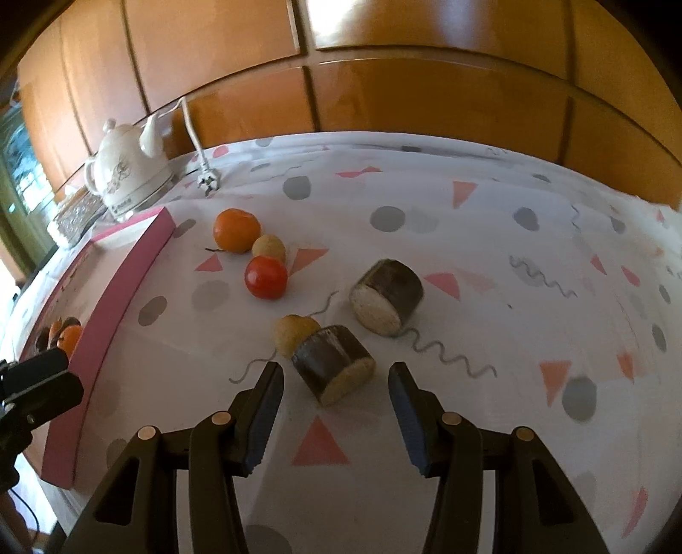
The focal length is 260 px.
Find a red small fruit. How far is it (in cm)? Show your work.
Pixel: (266, 275)
Edge pixels: (261, 298), (269, 257)
Size in the image = sqrt((269 - 261)^2 + (298 - 257)^2) = 42 px
Physical size: about 2.7 cm
Distance = focal length * physical size / size in the image = 260 * 2.7 / 42 = 16.7 cm
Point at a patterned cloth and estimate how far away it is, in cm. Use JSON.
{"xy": [550, 275], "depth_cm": 15.5}
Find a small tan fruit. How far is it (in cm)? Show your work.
Pixel: (292, 330)
Edge pixels: (276, 347), (306, 316)
Size in the image = sqrt((306 - 276)^2 + (347 - 316)^2) = 43 px
Physical size: about 2.3 cm
Distance = focal length * physical size / size in the image = 260 * 2.3 / 43 = 13.9 cm
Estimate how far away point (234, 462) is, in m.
0.061
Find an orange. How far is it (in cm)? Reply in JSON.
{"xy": [235, 227], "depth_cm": 19.0}
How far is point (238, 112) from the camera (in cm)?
34.4
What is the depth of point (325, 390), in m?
0.108
